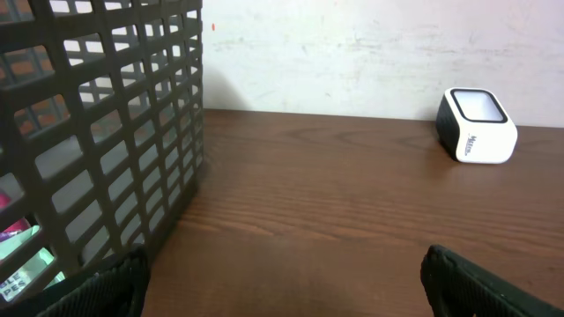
deeper object, the spot at pixel (526, 197) vs the spot at pixel (256, 59): The spot at pixel (256, 59)
deeper object, the spot at pixel (340, 41) vs the spot at pixel (458, 187): The spot at pixel (340, 41)
deeper object, the spot at pixel (320, 84) vs the spot at pixel (289, 148): The spot at pixel (320, 84)
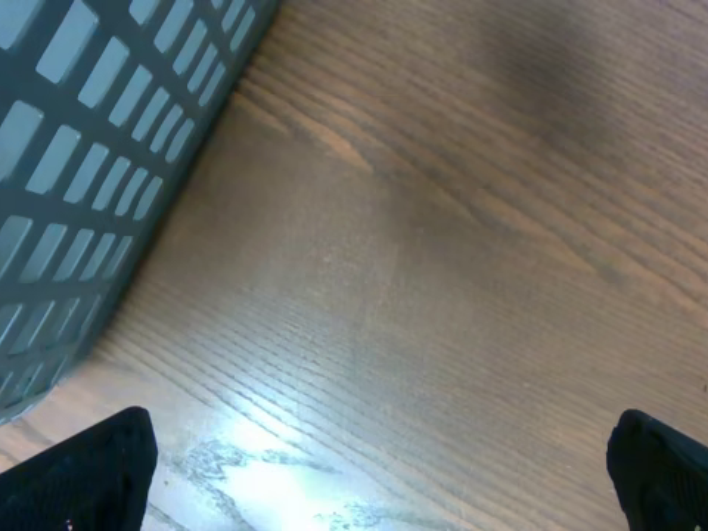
deeper object, the spot at pixel (87, 499) vs the spot at pixel (525, 55): The spot at pixel (525, 55)
